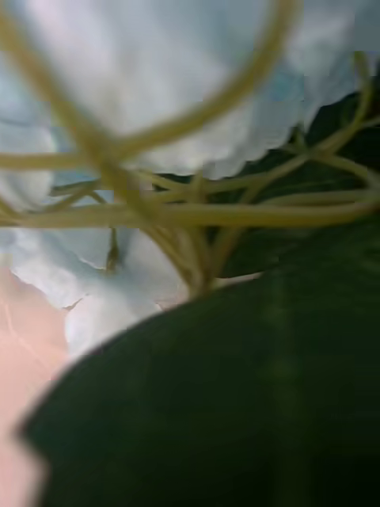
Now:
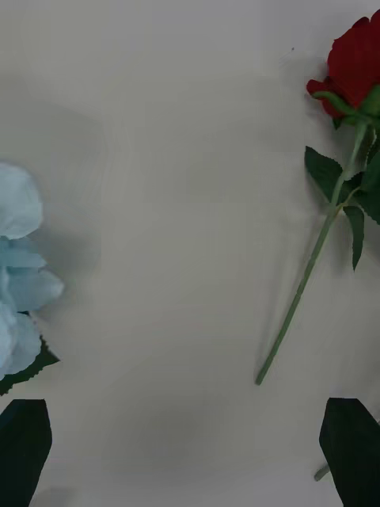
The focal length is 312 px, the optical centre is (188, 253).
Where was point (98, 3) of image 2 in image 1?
out of view
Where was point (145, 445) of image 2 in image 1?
out of view
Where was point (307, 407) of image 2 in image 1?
out of view
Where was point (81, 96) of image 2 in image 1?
out of view
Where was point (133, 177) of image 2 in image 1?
out of view
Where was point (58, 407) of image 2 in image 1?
out of view
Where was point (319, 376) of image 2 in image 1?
out of view
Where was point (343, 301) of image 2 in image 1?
out of view
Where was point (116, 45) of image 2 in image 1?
out of view
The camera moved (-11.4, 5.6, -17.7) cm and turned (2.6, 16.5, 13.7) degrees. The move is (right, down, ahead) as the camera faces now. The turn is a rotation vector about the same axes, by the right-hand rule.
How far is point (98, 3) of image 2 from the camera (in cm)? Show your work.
Same point in image 1: out of view, so can't triangulate
Depth ≈ 21.7 cm
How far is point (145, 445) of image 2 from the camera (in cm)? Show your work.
Same point in image 1: out of view, so can't triangulate
Depth ≈ 27.7 cm
